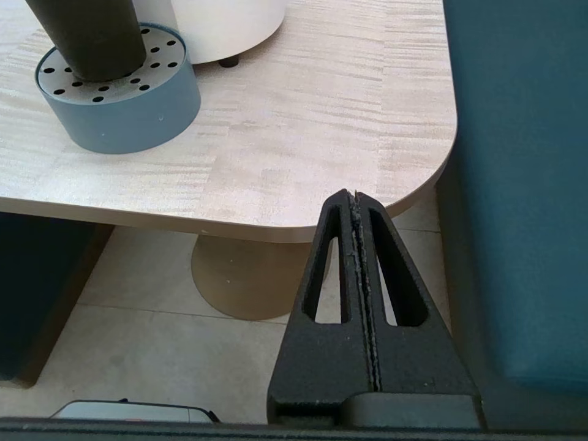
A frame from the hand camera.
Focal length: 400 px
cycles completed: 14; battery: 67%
### How much distance lies between point (x=482, y=264) and point (x=514, y=245), point to point? Give it in cm. Number only.
5.7

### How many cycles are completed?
14 cycles are completed.

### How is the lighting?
Soft, fairly even daylight

### Compared with point (x=514, y=245), is the point near (x=87, y=37) closer to the camera? Write 1 for yes and 0 for no.
1

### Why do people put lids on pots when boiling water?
A lid keeps heat in, so the water boils sooner.

### Depth comparison between the tray near (x=124, y=116) and point (x=44, y=244): which is farther?
point (x=44, y=244)

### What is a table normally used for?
It is used for holding things such as food, drinks or work at a handy height.

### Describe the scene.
A black gripper points towards a pale wood-look table with rounded corners. A round blue-grey item with a holed top and a dark cylinder on it sits near a white rounded object at the table's far left. Dark teal seating is on both sides, and the floor below has light tiles.

